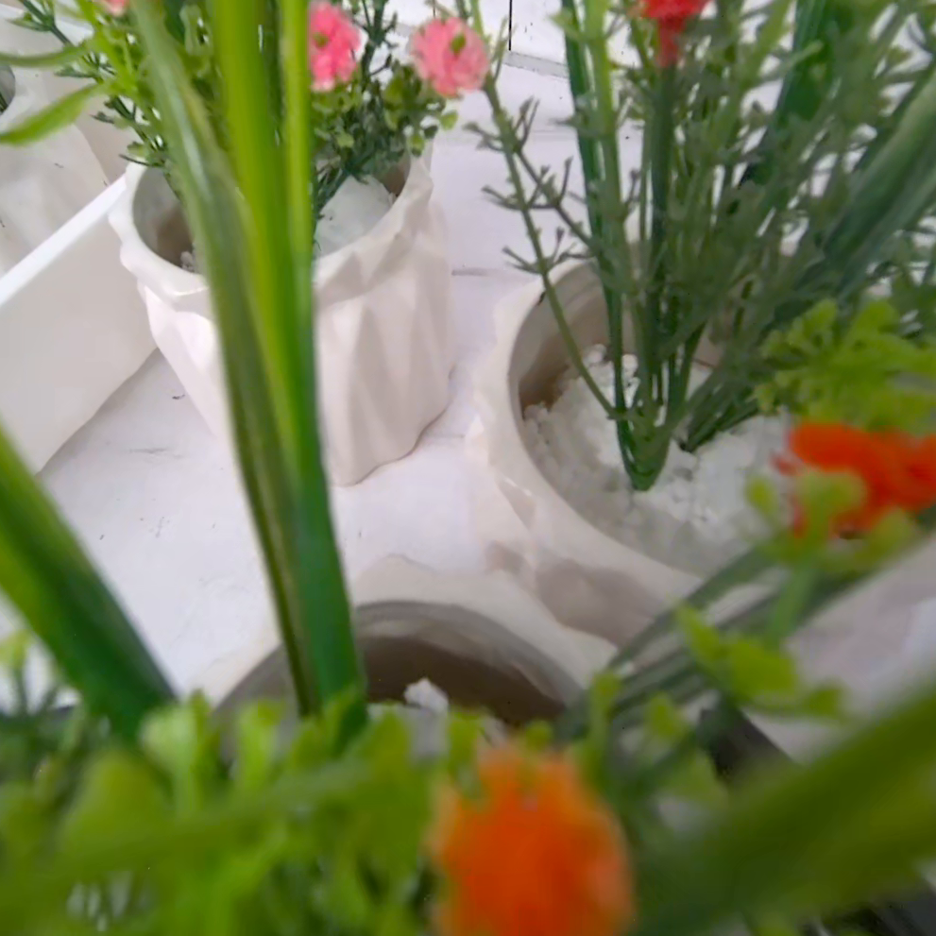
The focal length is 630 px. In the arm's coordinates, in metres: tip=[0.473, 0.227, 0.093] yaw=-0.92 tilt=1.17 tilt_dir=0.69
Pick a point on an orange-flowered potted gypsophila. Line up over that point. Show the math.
Orange-flowered potted gypsophila: pixel (98, 810)
Spot straight below the gripper: (422, 816)
Offset right in the picture ≈ -0.013 m
Offset up in the picture ≈ -0.017 m
Picture right, in the arm's axes = (cos(yaw), sin(yaw)) = (cos(-0.92), sin(-0.92)) = (0.606, -0.796)
Picture up, in the arm's axes = (-sin(yaw), cos(yaw)) = (0.796, 0.606)
Move = offset right · picture right + offset up · picture up = -0.013 · (0.606, -0.796) + (-0.017) · (0.796, 0.606) = (-0.021, 0.000) m
New position = tip + move = (0.473, 0.227) + (-0.021, 0.000) = (0.452, 0.227) m
Length of the move = √((-0.021)² + 0.000²) = 0.021 m
Lined up before moving (within 0.02 m)? 0.021 ≥ 0.02, so no
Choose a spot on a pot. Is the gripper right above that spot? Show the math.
Pot: pixel (382, 279)
Spot straight below the gripper: (422, 816)
Offset right in the picture ≈ -0.003 m
Offset up in the picture ≈ 0.092 m
Picture right, in the arm's axes = (cos(yaw), sin(yaw)) = (cos(-0.92), sin(-0.92)) = (0.606, -0.796)
Picture up, in the arm's axes = (-sin(yaw), cos(yaw)) = (0.796, 0.606)
Move = offset right · picture right + offset up · picture up = -0.003 · (0.606, -0.796) + 0.092 · (0.796, 0.606) = (0.071, 0.058) m
New position = tip + move = (0.473, 0.227) + (0.071, 0.058) = (0.544, 0.285) m
Length of the move = √(0.071² + 0.058²) = 0.092 m
Lined up (within 0.02 m)? 0.092 ≥ 0.02, so no
